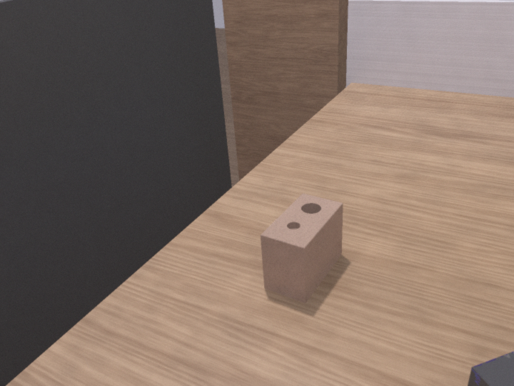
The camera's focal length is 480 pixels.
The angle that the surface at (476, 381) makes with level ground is 90 deg.
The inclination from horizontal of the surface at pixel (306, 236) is 0 deg.
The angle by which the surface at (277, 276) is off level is 90 deg.
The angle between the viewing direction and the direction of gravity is 60 deg.
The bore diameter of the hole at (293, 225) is 1.3 cm.
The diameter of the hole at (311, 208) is 2.0 cm.
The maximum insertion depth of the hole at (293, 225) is 0.7 cm.
